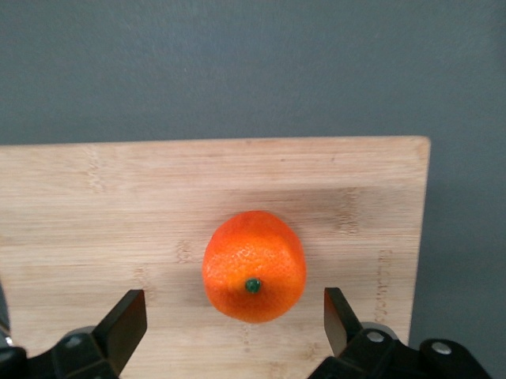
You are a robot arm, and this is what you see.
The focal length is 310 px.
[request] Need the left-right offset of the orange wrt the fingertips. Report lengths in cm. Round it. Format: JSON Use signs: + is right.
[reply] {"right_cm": 1}
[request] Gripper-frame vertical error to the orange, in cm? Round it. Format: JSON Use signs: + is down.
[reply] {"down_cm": -2}
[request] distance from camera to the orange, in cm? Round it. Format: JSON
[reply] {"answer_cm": 18}
